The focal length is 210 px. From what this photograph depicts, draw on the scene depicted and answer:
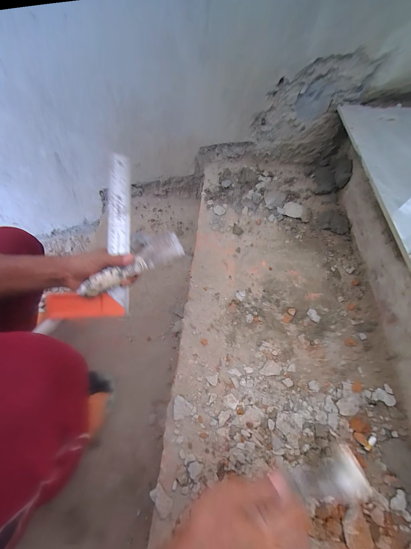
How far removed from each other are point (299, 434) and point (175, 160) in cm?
76.0

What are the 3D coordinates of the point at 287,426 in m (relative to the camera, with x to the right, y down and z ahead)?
(0.136, 0.251, 0.350)

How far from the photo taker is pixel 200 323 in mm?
447

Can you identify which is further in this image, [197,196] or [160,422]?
[197,196]

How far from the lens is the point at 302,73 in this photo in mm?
475

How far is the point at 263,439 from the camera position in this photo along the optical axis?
34.4 cm

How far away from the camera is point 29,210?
77.7 centimetres

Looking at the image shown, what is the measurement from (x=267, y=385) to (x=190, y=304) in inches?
8.45

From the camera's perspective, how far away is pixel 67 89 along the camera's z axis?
485 mm

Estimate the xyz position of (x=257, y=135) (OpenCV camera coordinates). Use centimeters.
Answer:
(14.4, -38.4, 58.8)

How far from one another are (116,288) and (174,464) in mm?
302

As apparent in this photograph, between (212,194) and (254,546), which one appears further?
(212,194)

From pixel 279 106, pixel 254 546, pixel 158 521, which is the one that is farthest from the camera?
pixel 279 106

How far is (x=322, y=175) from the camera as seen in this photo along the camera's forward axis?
0.63 meters

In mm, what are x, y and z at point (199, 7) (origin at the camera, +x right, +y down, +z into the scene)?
(-9, -388, 309)

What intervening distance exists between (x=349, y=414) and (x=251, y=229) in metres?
0.43

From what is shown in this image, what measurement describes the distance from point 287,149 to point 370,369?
0.59 m

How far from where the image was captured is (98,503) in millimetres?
422

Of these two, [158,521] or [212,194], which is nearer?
[158,521]

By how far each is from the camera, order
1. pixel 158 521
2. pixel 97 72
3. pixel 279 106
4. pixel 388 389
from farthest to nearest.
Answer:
pixel 279 106 > pixel 97 72 > pixel 388 389 > pixel 158 521

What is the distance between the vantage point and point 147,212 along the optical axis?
2.597 ft

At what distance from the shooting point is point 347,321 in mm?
443

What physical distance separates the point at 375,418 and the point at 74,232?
3.606 ft
